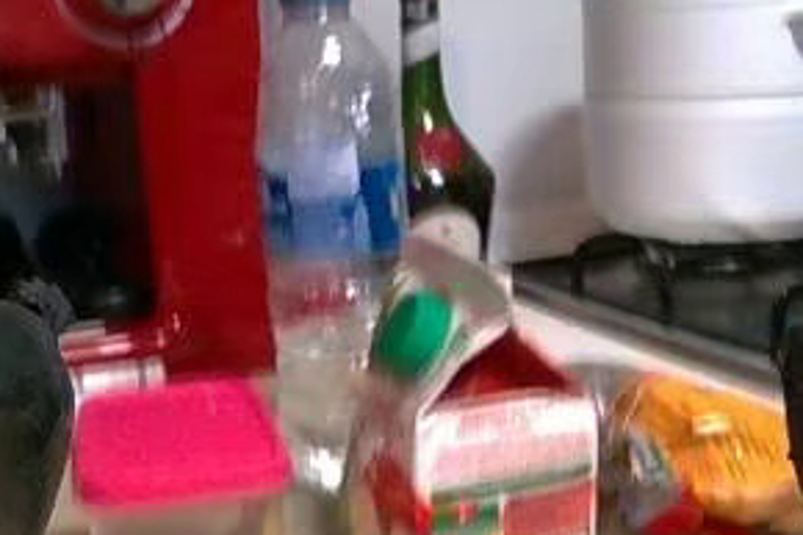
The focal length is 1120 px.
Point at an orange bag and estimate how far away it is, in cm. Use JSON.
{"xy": [701, 455], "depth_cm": 39.1}
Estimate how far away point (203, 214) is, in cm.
63.0
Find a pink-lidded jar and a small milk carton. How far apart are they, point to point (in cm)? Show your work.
Pink-lidded jar: at (175, 522), depth ≈ 32.7 cm
Small milk carton: at (472, 467), depth ≈ 35.6 cm
Difference across the image ≈ 9.1 cm
Depth difference = 35.6 − 32.7 = 2.9 cm
Straight-line distance = √(difference across the image² + depth difference²) = √(9.1² + 2.9²) = 9.6 cm
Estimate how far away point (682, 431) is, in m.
0.399
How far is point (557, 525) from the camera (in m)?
0.371
